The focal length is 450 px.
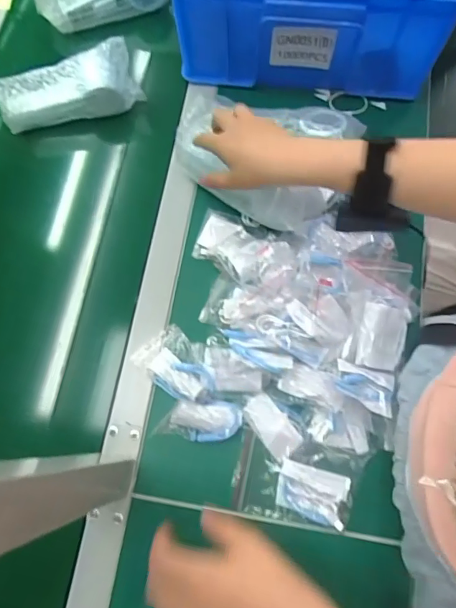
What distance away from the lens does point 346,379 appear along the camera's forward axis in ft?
1.602

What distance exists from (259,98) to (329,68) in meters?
0.105

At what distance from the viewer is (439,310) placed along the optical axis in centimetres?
119.5

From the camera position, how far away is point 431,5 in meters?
0.489

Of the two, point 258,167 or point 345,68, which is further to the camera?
point 345,68

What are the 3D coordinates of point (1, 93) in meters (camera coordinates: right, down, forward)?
(-0.294, -0.273, 0.583)

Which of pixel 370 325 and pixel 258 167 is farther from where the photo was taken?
pixel 370 325

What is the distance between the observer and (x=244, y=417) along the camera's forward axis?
49.3 centimetres

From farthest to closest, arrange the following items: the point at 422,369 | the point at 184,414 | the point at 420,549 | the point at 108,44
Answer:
the point at 108,44
the point at 184,414
the point at 422,369
the point at 420,549

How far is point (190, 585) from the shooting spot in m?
0.312

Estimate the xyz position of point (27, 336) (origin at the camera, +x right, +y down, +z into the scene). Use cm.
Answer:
(-43.9, 7.2, 99.2)

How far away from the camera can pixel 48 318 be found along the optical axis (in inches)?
40.03

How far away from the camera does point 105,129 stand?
2.155ft

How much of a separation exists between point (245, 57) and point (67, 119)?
0.255 meters

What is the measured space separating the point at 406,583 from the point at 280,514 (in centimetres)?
13.4

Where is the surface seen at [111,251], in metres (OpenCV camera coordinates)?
(-0.170, -0.076, 0.660)

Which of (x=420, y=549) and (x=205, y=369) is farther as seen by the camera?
(x=205, y=369)

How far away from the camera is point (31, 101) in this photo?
583mm

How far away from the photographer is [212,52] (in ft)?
1.903

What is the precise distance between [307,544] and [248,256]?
0.317 m

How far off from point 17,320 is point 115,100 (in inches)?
22.74

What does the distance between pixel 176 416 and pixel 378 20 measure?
1.626 feet

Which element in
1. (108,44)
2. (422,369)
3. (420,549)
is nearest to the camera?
(420,549)
